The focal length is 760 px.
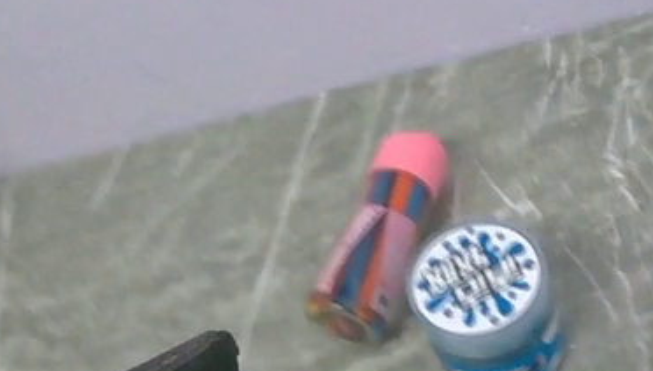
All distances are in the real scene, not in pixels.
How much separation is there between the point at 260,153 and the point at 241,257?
0.284 feet

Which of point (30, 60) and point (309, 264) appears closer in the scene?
point (309, 264)

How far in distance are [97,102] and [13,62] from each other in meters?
0.055

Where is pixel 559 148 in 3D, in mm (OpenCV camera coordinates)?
(143, -23, 455)

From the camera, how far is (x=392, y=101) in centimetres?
53.3

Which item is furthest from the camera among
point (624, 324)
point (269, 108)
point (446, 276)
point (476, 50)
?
point (269, 108)

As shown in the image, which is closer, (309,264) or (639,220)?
(639,220)

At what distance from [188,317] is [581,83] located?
286mm

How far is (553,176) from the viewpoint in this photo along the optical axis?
1.451 feet

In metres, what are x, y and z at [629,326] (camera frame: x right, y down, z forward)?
(0.154, 0.071, 0.365)

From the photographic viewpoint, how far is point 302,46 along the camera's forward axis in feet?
1.767

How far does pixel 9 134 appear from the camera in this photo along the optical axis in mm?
604

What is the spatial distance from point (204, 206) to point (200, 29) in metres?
0.115

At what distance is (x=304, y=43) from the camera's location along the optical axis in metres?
0.537

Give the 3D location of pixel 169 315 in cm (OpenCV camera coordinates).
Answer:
(-9.1, 7.9, 48.1)

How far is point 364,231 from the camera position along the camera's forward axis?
40.9 cm

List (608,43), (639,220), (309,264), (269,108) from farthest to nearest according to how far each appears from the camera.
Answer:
(269,108)
(608,43)
(309,264)
(639,220)

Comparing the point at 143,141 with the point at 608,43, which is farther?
the point at 143,141

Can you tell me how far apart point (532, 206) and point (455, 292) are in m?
0.125

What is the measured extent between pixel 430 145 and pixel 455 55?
4.67 inches

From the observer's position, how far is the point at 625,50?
19.21 inches

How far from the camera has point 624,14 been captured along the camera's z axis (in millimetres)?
509

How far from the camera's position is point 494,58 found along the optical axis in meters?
0.525
